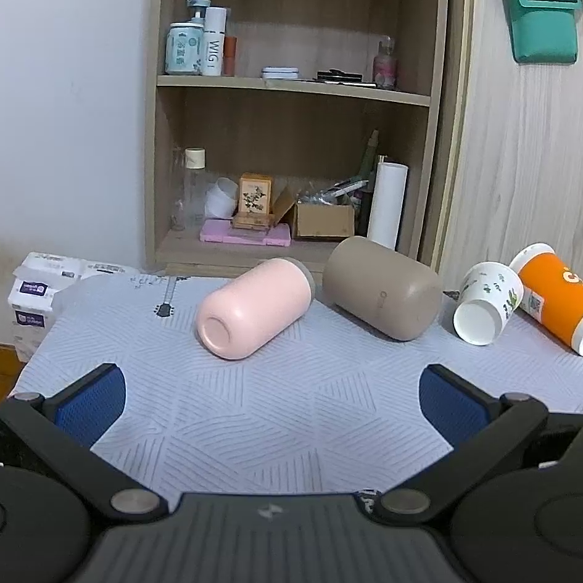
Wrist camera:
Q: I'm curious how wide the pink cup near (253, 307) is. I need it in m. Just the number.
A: 0.061
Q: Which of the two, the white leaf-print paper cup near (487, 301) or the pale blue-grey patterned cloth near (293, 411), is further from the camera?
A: white leaf-print paper cup
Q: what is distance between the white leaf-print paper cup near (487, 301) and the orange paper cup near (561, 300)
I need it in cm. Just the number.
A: 11.1
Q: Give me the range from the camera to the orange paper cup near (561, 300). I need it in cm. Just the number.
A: 43.0
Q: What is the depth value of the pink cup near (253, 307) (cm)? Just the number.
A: 37.3
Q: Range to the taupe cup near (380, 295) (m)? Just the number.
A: 0.409
